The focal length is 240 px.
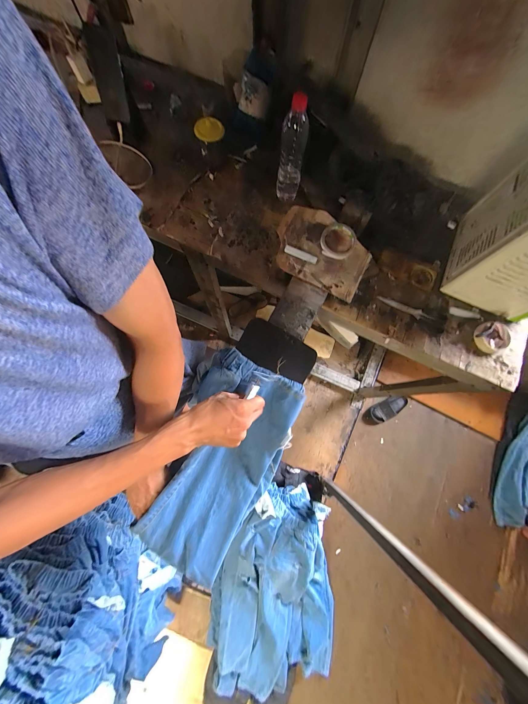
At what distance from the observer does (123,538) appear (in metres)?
0.737

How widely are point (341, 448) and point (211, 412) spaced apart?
3.967ft

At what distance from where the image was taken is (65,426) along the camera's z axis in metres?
0.282

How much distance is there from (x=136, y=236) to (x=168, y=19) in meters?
1.004

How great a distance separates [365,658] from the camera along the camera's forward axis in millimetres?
1195

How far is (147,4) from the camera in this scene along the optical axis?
70.9 cm

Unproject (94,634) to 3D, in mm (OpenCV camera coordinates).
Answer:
(-395, 663, 566)

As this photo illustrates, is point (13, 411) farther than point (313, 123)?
No

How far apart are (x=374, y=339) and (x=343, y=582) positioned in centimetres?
143.4

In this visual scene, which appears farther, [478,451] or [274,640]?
[478,451]

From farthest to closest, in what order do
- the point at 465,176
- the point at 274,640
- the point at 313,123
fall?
the point at 274,640, the point at 465,176, the point at 313,123

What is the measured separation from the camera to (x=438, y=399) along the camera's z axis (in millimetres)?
1422

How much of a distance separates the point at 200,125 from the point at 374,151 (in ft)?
1.442

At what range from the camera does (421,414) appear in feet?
4.703

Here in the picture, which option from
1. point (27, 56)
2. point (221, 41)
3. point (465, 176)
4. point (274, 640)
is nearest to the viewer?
point (27, 56)

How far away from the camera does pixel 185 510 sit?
461 mm

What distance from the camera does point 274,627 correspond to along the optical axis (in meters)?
1.106

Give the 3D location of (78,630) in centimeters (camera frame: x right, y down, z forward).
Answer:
(-41.0, 61.8, 53.6)

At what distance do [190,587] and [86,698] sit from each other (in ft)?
2.747

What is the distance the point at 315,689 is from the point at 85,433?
1.856 m

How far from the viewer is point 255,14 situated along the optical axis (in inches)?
21.53

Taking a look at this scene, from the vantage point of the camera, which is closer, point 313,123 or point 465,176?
point 313,123

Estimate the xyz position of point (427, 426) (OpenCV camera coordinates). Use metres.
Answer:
(0.988, 0.454, 1.426)
